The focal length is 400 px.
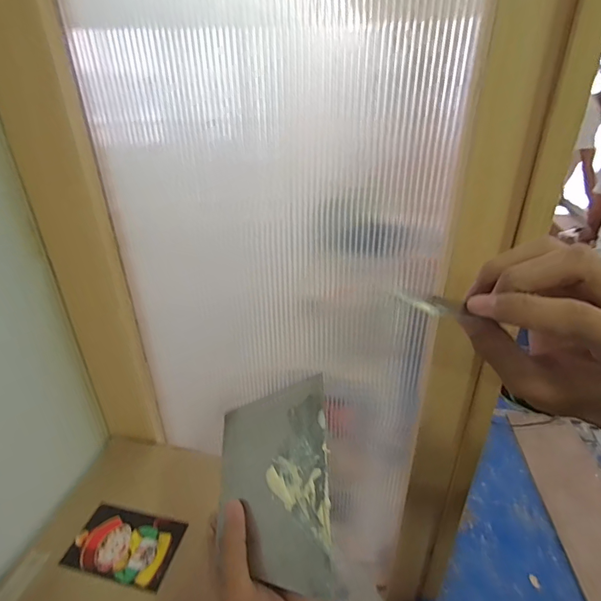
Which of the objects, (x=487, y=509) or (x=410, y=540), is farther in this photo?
(x=487, y=509)

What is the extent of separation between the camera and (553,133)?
316mm

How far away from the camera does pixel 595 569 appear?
5.101 feet

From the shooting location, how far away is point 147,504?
20.00 inches

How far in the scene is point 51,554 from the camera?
1.507 feet

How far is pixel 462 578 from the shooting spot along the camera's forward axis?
150.0cm

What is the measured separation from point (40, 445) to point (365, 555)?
0.588 metres

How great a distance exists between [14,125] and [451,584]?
184.3 cm

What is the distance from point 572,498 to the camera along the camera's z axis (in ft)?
5.835

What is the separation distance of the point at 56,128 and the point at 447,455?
1.857 ft

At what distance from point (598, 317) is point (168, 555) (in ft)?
1.608

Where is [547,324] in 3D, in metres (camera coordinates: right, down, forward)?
(0.115, 0.011, 0.188)

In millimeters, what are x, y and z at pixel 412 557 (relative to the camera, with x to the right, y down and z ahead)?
(166, 383, 590)

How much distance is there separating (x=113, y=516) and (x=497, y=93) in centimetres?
61.5

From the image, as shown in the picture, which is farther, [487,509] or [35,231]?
[487,509]

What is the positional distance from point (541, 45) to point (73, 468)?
84.3 cm

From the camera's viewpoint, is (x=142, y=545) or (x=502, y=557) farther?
(x=502, y=557)

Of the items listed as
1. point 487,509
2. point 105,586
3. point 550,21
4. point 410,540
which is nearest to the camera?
point 550,21

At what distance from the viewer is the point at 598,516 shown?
1.698 meters

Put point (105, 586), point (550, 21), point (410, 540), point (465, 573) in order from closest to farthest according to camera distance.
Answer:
point (550, 21), point (105, 586), point (410, 540), point (465, 573)

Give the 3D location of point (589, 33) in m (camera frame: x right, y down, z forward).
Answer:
(0.198, -0.183, 0.281)

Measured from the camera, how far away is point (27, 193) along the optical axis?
443 millimetres

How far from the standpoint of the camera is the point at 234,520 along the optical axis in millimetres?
290
